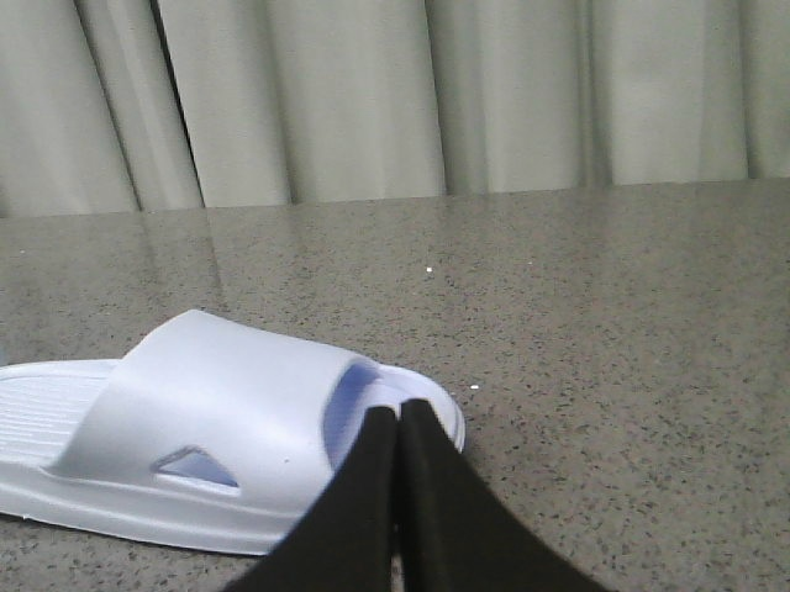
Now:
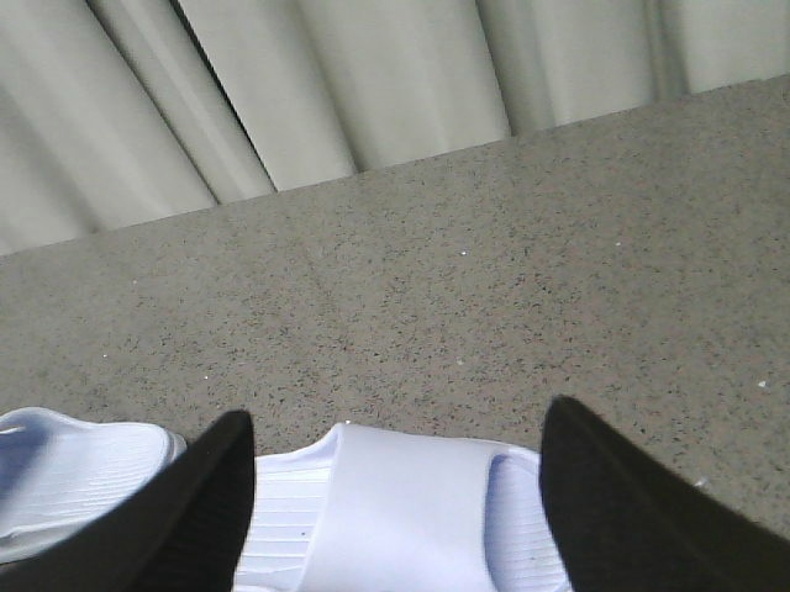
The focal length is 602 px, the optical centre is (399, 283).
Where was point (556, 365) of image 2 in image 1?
[448, 336]
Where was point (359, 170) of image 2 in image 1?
[294, 202]
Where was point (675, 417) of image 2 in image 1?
[562, 379]
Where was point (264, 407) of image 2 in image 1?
[116, 346]
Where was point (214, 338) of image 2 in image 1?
[86, 294]
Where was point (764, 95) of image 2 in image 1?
[678, 191]
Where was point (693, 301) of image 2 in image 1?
[594, 304]
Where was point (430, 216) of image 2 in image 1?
[352, 234]
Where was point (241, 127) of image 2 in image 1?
[186, 133]
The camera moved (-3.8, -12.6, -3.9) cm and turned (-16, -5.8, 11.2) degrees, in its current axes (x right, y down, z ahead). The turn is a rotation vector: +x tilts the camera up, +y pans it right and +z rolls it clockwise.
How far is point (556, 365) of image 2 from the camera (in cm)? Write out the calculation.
In image 1: (448, 336)
Lens distortion: small
With the camera's turn undone = (448, 336) rotated by (16, 5.8, -11.2) degrees = (504, 150)
Disparity in y = 150 - 365 = -215 px
Pixels from centre = 150 - 283 = -133 px
Depth = (focal length * move down - pixels from centre * move ahead) / disparity = (602 * (-12.6) - (-133) * (-3.9)) / (-215) = (-7585.2 - 518.7) / (-215) = -8103.9 / (-215) = 37.7 cm
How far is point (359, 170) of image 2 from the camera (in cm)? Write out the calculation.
In image 1: (294, 202)
Lens distortion: small
With the camera's turn undone = (294, 202) rotated by (16, 5.8, -11.2) degrees = (319, 41)
Disparity in y = 41 - 170 = -129 px
Pixels from centre = 41 - 283 = -242 px
Depth = (focal length * move down - pixels from centre * move ahead) / disparity = (602 * (-12.6) - (-242) * (-3.9)) / (-129) = (-7585.2 - 943.8) / (-129) = -8529 / (-129) = 66.1 cm
